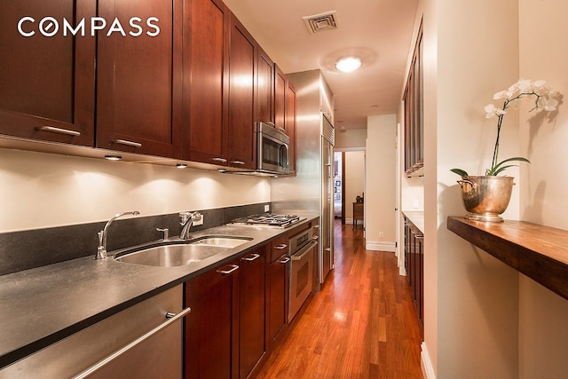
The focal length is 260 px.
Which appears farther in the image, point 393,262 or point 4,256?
point 393,262

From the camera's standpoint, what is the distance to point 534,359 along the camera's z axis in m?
1.21

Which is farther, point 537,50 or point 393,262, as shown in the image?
point 393,262

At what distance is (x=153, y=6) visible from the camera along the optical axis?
1249mm

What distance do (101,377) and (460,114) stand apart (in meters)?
1.90

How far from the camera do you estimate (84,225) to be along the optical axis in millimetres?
1258

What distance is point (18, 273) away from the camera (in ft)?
3.24

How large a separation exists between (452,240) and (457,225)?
9.3 inches

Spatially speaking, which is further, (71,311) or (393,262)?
(393,262)

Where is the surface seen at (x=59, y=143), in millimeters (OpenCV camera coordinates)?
(-791, -163, 902)

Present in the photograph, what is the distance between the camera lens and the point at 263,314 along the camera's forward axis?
5.62 ft

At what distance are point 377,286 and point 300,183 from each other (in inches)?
66.1

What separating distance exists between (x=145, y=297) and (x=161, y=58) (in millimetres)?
1131

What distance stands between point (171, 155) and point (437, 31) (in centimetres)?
164

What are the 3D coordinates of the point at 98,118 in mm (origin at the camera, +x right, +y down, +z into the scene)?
(-731, -280, 1010)

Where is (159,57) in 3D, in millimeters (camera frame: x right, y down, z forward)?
(-626, -663, 1282)

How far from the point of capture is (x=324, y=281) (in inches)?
136

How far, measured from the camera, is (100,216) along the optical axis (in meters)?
1.34

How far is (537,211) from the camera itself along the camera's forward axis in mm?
1234

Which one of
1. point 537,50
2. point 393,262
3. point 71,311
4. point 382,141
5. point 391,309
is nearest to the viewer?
point 71,311

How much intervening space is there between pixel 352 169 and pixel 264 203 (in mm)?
6703

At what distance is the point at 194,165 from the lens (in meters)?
1.79

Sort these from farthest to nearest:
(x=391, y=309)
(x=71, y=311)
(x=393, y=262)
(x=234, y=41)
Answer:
(x=393, y=262) → (x=391, y=309) → (x=234, y=41) → (x=71, y=311)
